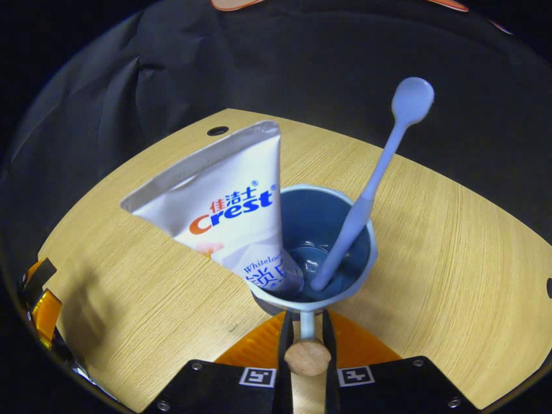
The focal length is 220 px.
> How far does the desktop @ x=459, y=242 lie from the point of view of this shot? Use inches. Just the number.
9.3
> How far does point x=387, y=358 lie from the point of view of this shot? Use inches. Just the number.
2.3
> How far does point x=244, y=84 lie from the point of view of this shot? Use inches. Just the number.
19.7
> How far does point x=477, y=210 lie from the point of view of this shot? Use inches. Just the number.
10.8
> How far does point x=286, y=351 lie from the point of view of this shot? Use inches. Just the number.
3.1
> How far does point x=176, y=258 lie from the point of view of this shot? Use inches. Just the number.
10.6
